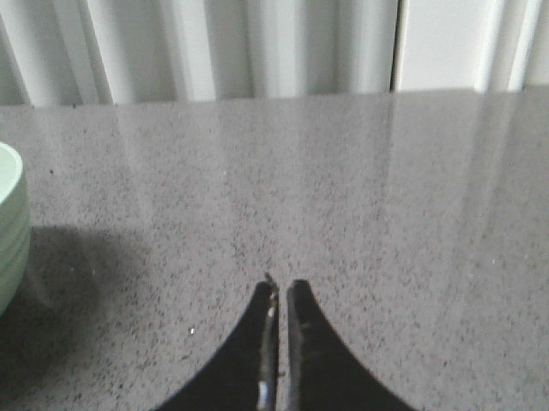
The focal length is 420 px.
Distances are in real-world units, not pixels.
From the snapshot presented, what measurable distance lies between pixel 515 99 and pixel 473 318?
1.448 ft

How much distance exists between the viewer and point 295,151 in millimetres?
473

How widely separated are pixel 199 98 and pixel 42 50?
241 millimetres

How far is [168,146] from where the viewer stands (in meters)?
0.501

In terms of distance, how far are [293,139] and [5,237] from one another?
0.338 meters

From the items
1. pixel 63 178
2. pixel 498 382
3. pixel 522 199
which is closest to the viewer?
pixel 498 382

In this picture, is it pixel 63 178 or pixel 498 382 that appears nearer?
pixel 498 382

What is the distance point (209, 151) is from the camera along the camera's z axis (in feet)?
1.583

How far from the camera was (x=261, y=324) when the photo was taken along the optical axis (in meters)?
0.088

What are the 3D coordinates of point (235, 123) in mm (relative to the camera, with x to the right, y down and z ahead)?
(-56, -97, 558)

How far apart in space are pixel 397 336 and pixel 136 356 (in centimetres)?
15.0

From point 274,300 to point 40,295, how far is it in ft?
0.828

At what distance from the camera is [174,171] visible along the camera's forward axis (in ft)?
1.455

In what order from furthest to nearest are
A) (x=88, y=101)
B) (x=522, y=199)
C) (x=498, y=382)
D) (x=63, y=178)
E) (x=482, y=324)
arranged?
(x=88, y=101) > (x=63, y=178) > (x=522, y=199) > (x=482, y=324) > (x=498, y=382)

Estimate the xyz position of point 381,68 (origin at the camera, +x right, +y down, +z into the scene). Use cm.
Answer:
(15.3, -19.1, 62.4)

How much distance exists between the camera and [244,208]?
0.373 m

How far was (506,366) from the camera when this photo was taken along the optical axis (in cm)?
22.4

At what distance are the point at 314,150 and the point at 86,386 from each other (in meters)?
0.324

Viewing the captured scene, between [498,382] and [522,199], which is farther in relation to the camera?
[522,199]

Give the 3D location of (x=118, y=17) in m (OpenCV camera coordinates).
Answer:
(-0.229, -0.258, 0.610)

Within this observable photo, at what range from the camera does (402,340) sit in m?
0.242

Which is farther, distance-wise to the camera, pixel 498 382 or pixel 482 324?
pixel 482 324

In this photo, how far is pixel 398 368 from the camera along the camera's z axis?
22.6 centimetres
